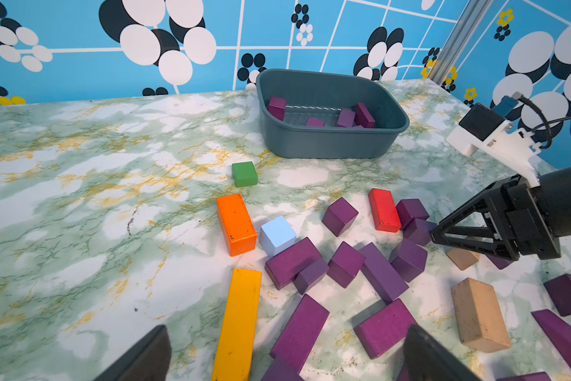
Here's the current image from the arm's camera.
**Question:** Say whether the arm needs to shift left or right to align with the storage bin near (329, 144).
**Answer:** Right.

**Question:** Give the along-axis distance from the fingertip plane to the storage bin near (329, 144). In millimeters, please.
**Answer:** About 296 millimeters.

